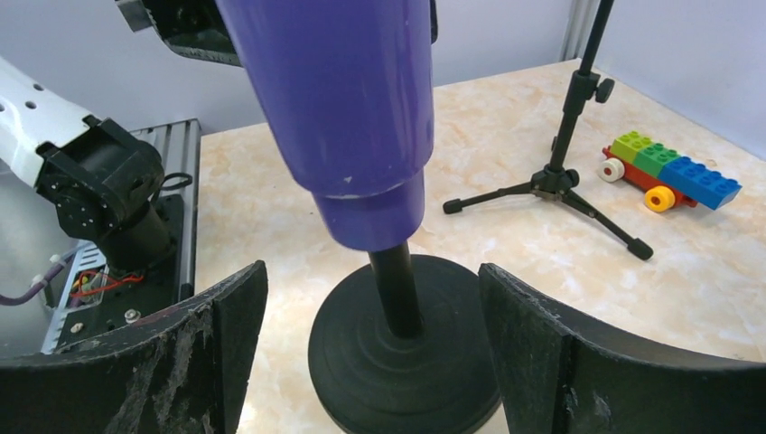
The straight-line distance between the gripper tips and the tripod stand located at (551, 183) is 0.351 m.
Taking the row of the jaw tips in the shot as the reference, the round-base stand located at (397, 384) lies below it.
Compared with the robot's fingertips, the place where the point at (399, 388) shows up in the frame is lower.
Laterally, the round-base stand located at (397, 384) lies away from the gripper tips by 0.011 m to the right.
